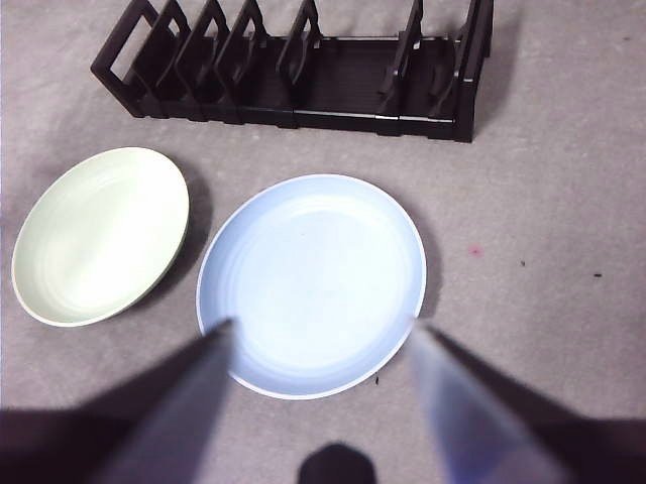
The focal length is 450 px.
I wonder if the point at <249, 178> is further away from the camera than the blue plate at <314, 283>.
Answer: Yes.
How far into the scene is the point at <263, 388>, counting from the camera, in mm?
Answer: 358 millimeters.
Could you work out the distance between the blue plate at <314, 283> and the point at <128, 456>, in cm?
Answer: 33.3 centimeters.
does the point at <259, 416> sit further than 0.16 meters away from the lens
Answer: Yes.
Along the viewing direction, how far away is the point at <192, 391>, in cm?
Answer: 9.5 centimeters.
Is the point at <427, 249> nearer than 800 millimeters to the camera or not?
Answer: Yes.
